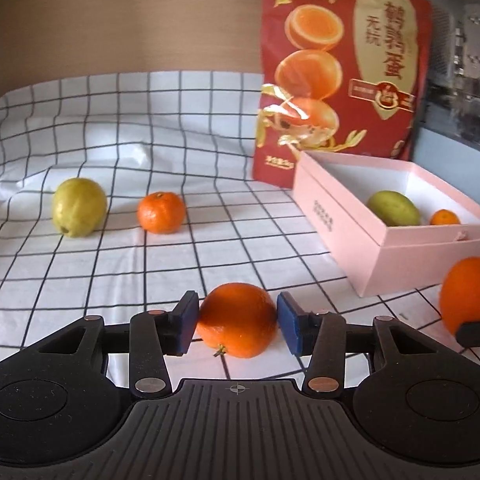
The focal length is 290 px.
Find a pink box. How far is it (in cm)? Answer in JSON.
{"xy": [393, 245], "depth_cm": 20.3}
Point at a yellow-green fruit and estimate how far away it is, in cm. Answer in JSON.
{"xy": [79, 207], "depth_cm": 25.3}
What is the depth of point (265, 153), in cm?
41.7
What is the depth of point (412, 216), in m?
0.264
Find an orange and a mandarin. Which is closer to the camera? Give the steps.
Orange: at (238, 325), depth ≈ 12.6 cm
Mandarin: at (161, 212), depth ≈ 27.4 cm
Depths: 12.6 < 27.4
Answer: orange
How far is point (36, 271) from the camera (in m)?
0.225
